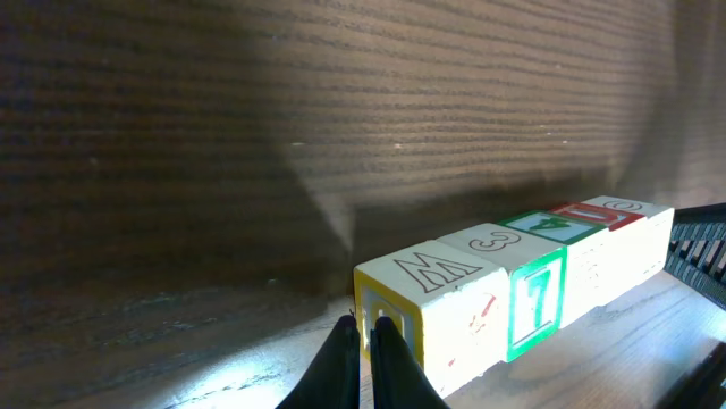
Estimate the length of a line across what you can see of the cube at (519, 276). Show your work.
Real size ~ 4.0 cm
Endpoints: (490, 224), (551, 334)
Size in the image = sqrt((551 - 490)**2 + (334 - 224)**2) = 126 px
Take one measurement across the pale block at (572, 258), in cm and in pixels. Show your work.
Real size ~ 3.7 cm
Endpoints: (545, 211), (597, 303)
Size in the image = sqrt((597 - 545)**2 + (303 - 211)**2) = 106 px
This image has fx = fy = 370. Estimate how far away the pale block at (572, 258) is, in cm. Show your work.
Depth = focal length * real size / size in the image = 370 * 3.7 / 106 = 12.9 cm
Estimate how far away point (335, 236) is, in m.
0.101
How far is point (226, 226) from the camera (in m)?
0.084
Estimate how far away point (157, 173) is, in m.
0.074
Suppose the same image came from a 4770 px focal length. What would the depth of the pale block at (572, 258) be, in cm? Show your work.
Depth = focal length * real size / size in the image = 4770 * 3.7 / 106 = 166.5 cm
